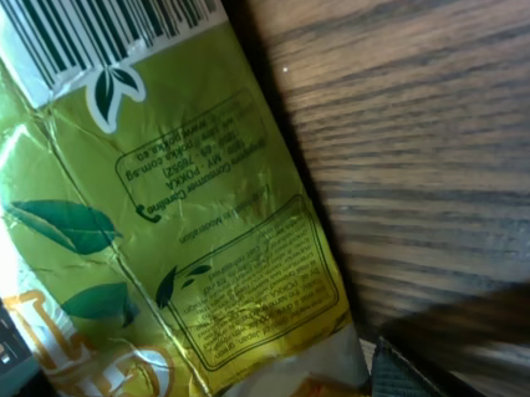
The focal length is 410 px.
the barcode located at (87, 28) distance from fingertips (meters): 0.074
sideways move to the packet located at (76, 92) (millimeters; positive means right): -22
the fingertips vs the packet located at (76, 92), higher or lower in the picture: lower
